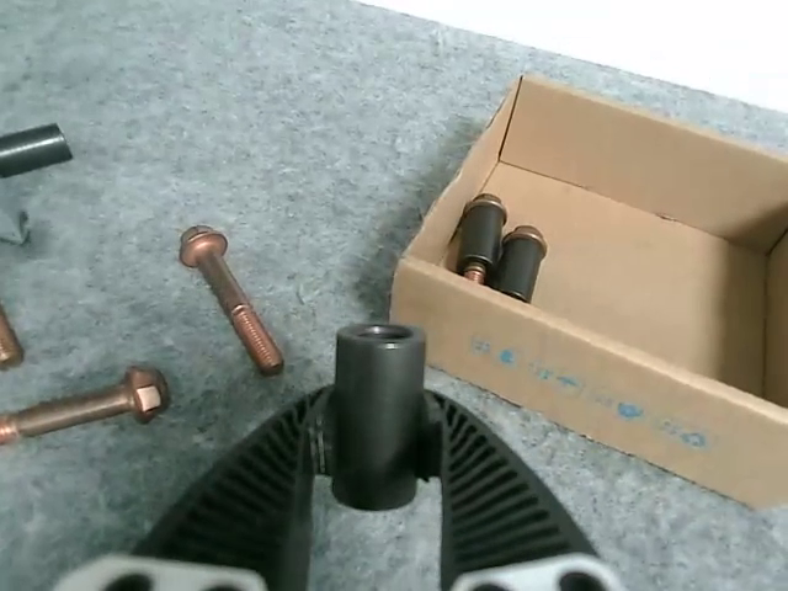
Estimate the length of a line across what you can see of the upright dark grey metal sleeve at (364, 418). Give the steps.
True span ≈ 2.0 cm
Endpoints: (331, 418), (425, 418)
Span in the image = 425 - 331 = 94 px
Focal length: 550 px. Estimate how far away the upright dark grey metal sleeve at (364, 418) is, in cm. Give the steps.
Depth = focal length · true span / span in the image = 550 · 2.0 / 94 = 11.7 cm
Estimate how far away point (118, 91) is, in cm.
31.6
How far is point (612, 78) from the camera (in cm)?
39.4
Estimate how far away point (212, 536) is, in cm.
8.0
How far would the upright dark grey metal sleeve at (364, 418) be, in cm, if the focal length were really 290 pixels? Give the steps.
Depth = focal length · true span / span in the image = 290 · 2.0 / 94 = 6.2 cm
